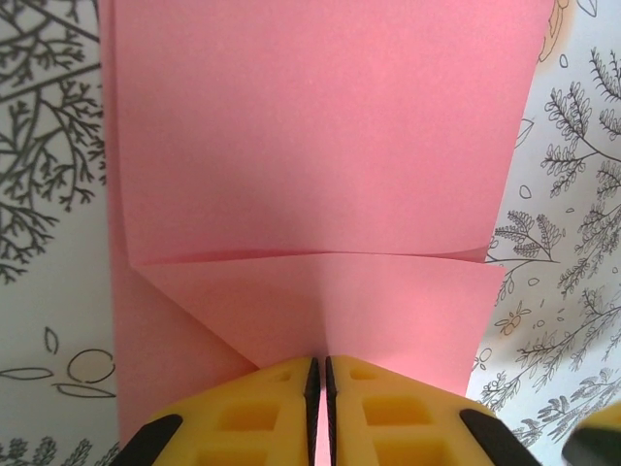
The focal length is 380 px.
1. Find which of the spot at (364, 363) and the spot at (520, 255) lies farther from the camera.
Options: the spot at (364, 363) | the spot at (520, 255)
the spot at (520, 255)
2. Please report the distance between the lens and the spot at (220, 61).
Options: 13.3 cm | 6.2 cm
6.2 cm
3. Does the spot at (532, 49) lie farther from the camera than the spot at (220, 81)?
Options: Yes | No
Yes
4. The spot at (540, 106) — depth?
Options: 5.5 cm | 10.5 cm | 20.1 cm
10.5 cm
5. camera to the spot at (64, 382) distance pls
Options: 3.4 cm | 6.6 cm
6.6 cm
